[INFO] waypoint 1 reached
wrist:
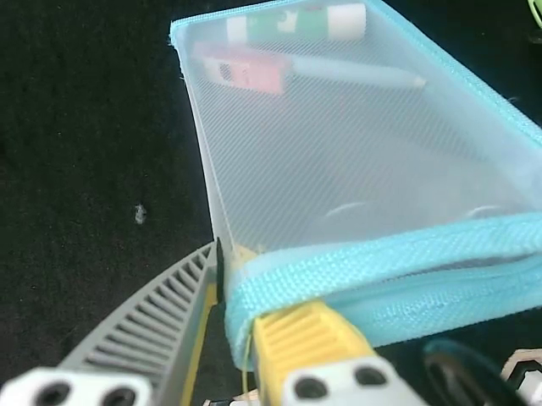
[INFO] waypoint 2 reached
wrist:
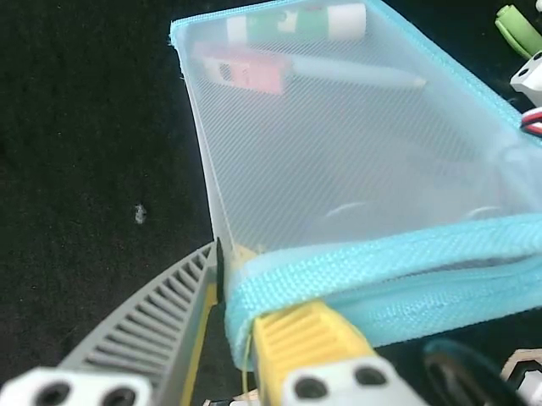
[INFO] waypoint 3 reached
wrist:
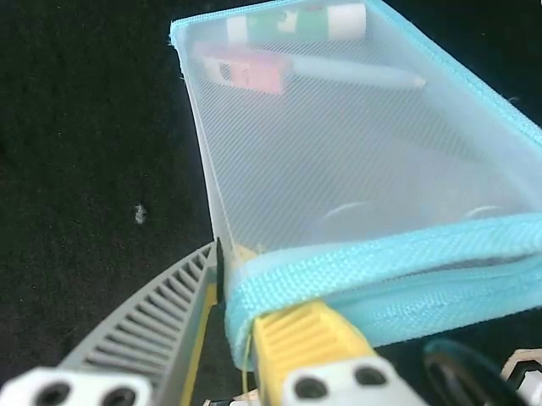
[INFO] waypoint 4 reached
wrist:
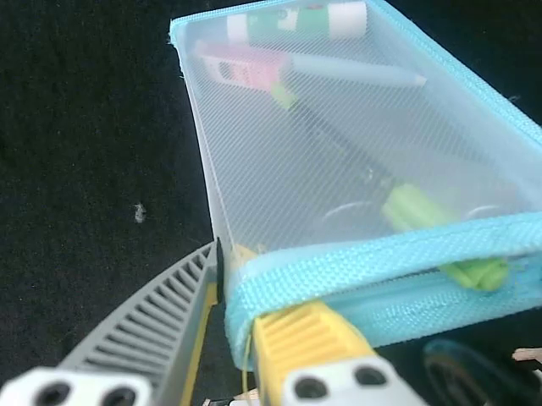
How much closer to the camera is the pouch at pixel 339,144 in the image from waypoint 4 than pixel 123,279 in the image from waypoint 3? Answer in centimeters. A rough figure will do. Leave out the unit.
8
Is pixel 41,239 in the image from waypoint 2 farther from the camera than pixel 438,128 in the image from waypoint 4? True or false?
true
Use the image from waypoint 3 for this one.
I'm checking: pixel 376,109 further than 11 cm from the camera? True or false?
true
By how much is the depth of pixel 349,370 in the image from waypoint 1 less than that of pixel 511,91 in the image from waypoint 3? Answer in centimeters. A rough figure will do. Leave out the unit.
19
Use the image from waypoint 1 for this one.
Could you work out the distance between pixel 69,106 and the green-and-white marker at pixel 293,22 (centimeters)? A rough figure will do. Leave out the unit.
16
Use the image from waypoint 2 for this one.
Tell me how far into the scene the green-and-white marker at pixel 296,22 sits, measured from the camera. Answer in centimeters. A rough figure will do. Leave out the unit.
24
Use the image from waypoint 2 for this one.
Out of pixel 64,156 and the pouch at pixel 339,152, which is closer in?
pouch at pixel 339,152
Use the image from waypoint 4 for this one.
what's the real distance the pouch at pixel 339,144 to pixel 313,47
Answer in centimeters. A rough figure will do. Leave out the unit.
8
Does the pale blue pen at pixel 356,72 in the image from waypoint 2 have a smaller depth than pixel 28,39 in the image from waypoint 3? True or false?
true
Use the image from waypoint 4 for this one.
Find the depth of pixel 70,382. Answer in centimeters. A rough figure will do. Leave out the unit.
7
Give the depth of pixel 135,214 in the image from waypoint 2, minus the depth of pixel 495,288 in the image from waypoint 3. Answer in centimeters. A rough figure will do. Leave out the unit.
15
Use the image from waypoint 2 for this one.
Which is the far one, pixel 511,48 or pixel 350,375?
pixel 511,48
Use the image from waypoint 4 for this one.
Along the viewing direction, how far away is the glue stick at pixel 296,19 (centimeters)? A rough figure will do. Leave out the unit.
24
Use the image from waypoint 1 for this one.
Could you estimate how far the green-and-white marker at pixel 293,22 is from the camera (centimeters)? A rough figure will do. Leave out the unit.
24
